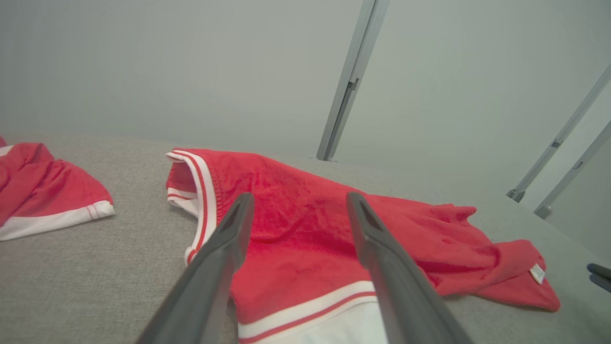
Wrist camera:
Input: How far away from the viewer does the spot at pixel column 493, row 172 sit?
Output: Approximately 38.4 inches.
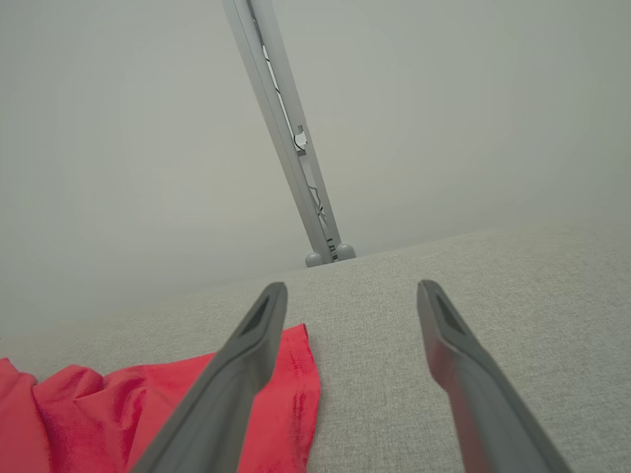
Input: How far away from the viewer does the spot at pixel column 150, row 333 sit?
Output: Approximately 15.7 inches.
